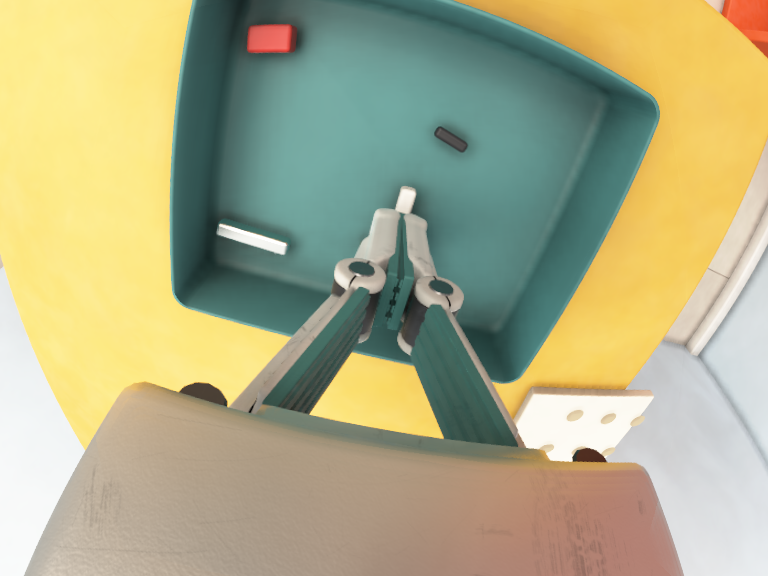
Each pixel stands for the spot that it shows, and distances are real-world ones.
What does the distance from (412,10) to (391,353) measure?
0.567 ft

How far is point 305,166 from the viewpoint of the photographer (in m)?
0.194

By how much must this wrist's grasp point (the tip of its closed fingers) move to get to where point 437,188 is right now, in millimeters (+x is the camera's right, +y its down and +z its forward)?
(23, -35, 27)

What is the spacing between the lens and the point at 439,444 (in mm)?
61

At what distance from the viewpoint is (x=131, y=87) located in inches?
6.64

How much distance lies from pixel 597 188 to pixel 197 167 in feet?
0.657

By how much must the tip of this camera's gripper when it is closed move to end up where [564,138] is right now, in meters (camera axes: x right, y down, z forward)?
(0.091, -0.062, 0.007)

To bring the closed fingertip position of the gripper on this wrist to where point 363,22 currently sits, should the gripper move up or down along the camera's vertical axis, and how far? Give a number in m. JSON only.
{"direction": "up", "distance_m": 0.109}

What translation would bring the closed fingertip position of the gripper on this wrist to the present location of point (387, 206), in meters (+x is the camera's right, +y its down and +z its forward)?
(-0.003, -0.027, 0.034)

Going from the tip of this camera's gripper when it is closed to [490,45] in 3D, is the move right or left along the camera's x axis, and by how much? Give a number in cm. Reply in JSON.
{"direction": "right", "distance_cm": 4.6}

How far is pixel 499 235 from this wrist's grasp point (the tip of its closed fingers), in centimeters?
7.4

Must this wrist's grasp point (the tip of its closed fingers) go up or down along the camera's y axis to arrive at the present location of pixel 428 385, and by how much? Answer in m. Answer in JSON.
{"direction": "down", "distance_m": 0.048}

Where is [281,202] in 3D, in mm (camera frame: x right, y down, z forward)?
(-57, -48, 206)

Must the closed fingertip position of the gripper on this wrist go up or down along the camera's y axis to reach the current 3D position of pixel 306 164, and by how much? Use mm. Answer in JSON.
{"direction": "up", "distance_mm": 48}

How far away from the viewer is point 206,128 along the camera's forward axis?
16.6 centimetres

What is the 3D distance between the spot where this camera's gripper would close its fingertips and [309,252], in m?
0.070

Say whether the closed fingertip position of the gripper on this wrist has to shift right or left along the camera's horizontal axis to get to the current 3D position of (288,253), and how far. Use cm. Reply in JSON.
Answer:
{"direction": "left", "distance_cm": 6.2}

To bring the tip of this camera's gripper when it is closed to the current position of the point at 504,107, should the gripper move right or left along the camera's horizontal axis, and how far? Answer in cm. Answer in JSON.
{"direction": "right", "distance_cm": 5.6}

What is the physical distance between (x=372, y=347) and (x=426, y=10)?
0.168 metres

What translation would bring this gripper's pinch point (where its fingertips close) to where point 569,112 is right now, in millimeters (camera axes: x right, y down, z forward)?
(92, -74, -1)
